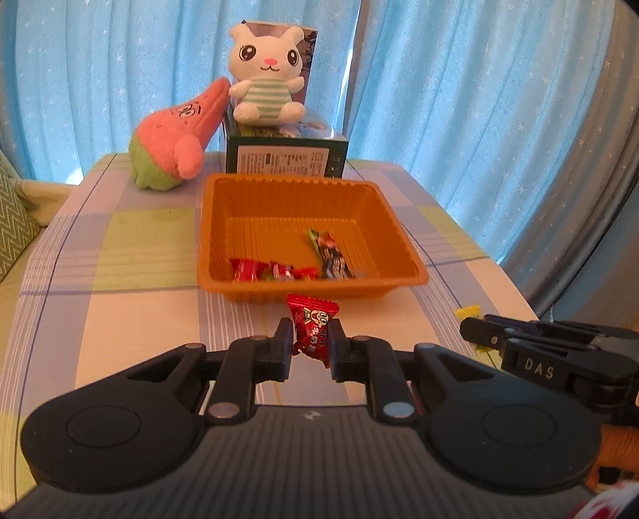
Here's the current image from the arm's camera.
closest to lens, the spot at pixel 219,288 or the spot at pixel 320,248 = spot at pixel 219,288
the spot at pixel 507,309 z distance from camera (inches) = 17
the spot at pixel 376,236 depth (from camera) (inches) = 18
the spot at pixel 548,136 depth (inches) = 27
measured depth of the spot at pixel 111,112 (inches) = 27
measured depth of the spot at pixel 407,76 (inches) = 27
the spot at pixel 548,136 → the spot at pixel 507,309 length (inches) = 28
